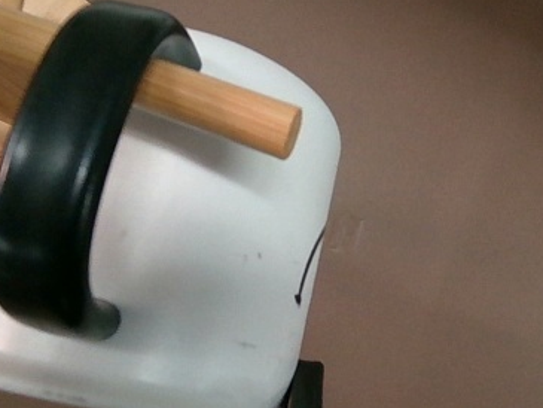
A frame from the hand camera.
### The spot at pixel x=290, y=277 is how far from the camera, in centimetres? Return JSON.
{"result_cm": 13.8}

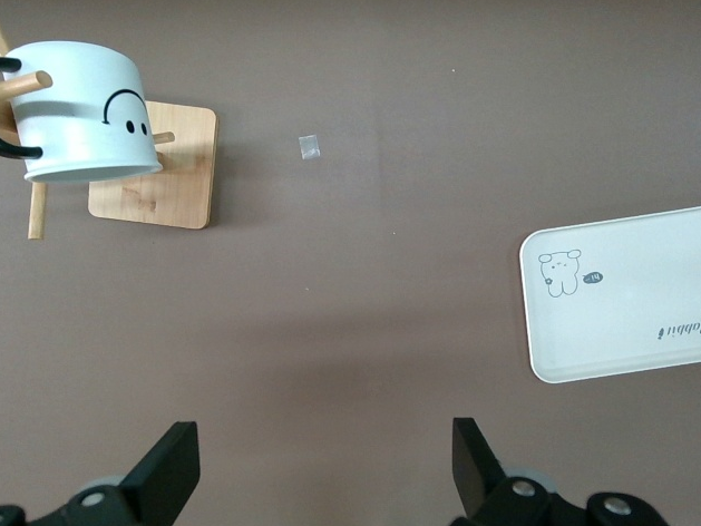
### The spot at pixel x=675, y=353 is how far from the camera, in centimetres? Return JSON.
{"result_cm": 59.6}

